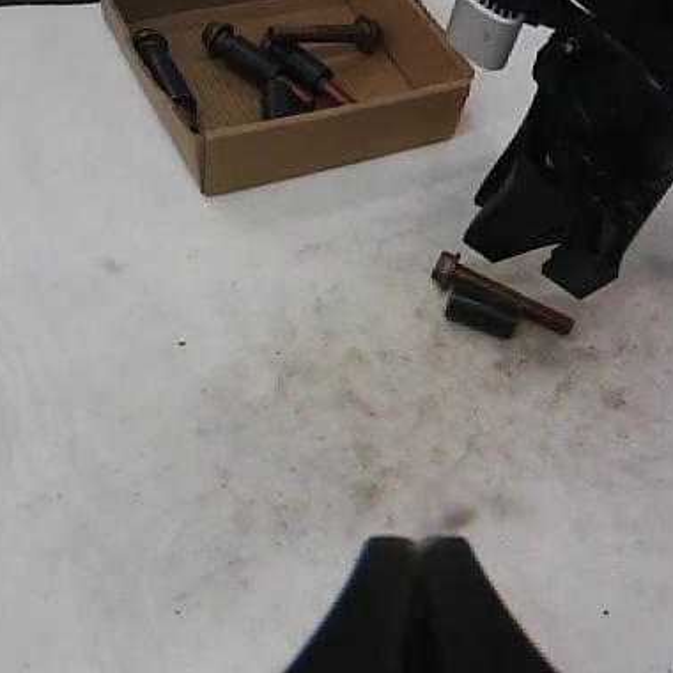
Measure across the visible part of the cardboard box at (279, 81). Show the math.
Actual size ≈ 17.4 cm
Edges: (139, 81), (471, 81)
Size in pixels = 471 - 139 = 332 px
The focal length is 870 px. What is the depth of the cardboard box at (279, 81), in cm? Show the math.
Depth = focal length × actual size / size in pixels = 870 × 17.4 / 332 = 45.6 cm
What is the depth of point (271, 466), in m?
0.36
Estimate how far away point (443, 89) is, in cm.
46.4
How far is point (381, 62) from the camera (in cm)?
52.8
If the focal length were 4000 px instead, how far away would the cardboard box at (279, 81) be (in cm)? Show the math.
Depth = focal length × actual size / size in pixels = 4000 × 17.4 / 332 = 209.6 cm
